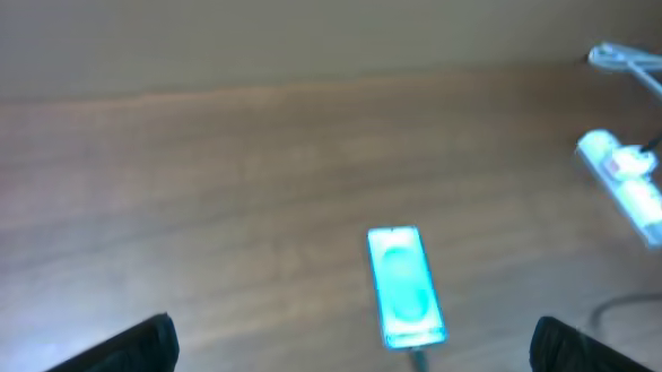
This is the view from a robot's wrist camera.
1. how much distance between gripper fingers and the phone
Looks like 34.4 cm.
